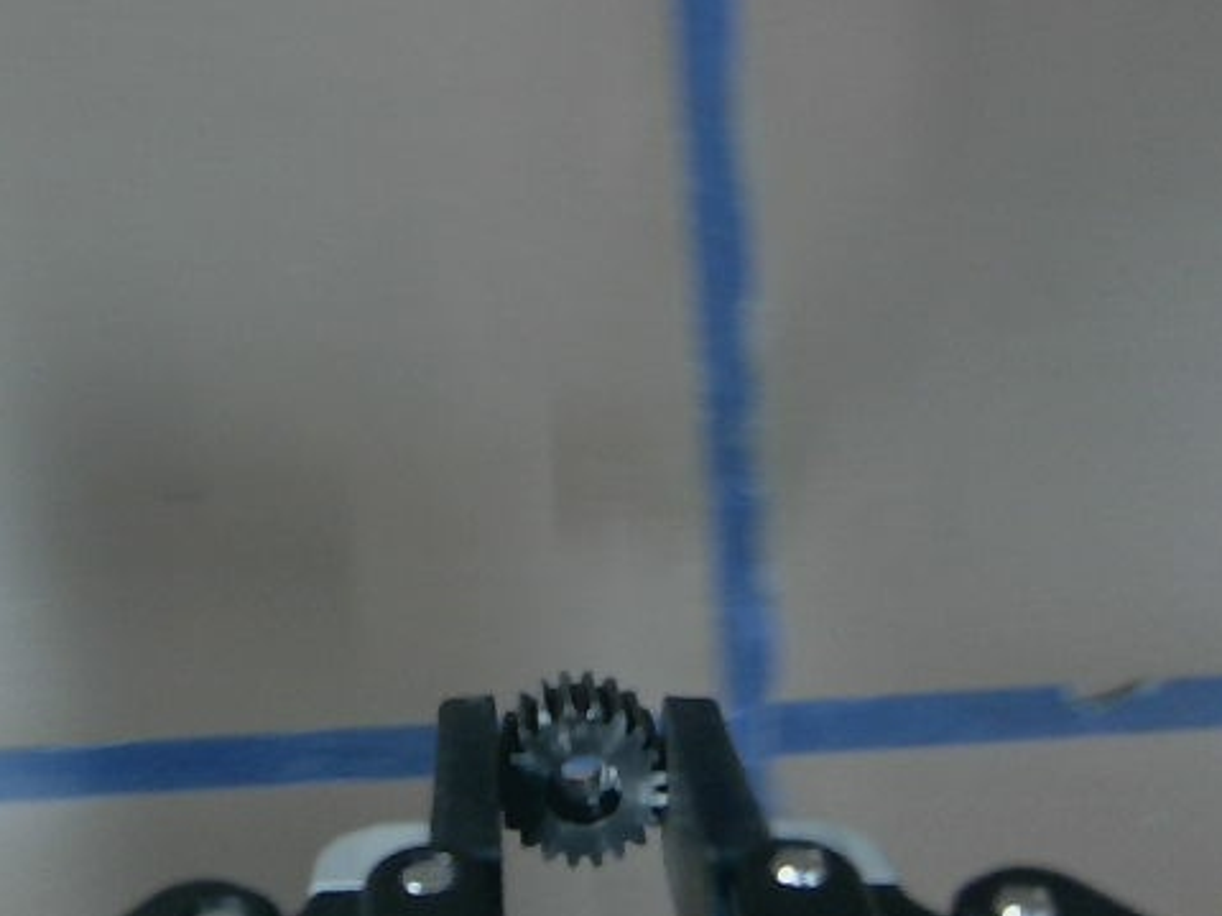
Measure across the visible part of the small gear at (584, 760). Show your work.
Physical size ≈ 2.2 cm
Edge pixels: (584, 674), (584, 858)
Size in the image = 858 - 674 = 184 px
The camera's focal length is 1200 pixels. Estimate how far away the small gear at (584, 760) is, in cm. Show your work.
Depth = focal length × physical size / size in the image = 1200 × 2.2 / 184 = 14.3 cm
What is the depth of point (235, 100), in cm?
19.0
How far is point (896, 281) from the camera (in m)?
0.195
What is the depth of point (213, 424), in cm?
20.1
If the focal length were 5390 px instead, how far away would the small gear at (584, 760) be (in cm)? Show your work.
Depth = focal length × physical size / size in the image = 5390 × 2.2 / 184 = 64.4 cm
